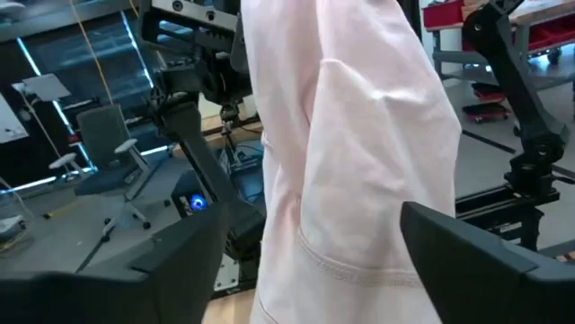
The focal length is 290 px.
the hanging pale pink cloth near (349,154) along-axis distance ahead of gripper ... 2.1 cm
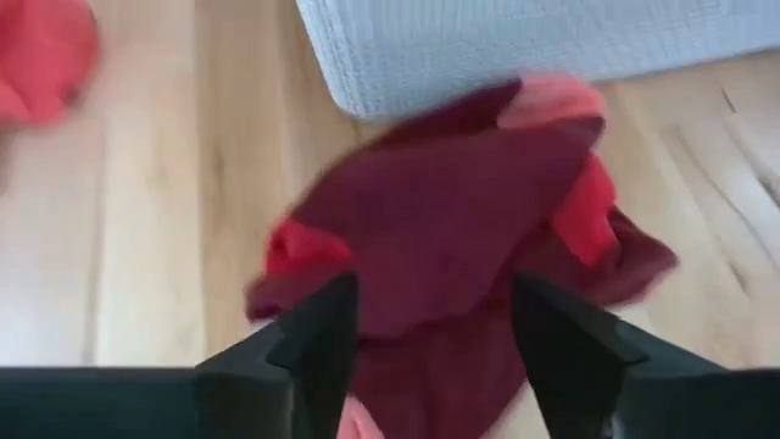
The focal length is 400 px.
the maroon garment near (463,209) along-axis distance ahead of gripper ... 3.6 cm
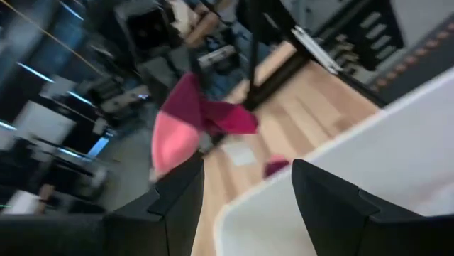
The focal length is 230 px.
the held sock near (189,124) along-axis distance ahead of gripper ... 5.9 cm
